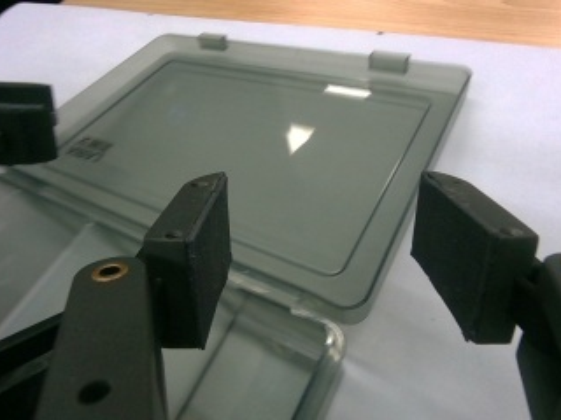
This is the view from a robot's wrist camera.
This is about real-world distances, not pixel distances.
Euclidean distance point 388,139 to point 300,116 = 2.0 in
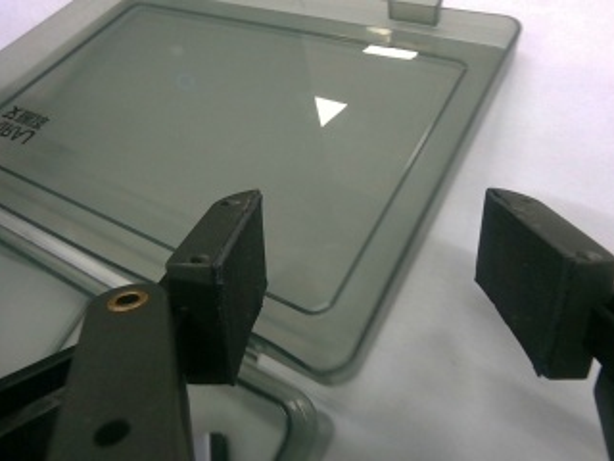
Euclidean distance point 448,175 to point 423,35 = 2.6 in
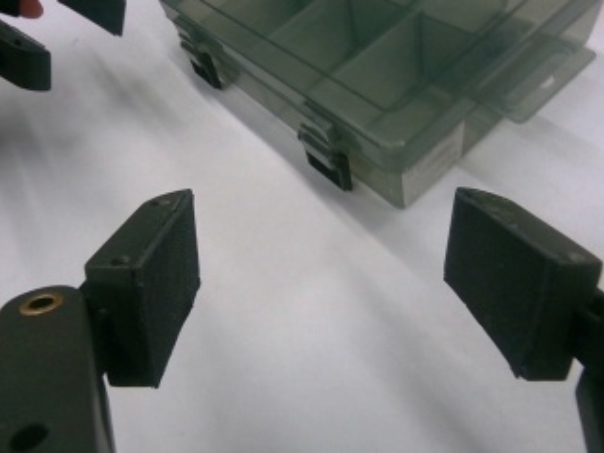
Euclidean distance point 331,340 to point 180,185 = 4.8 in
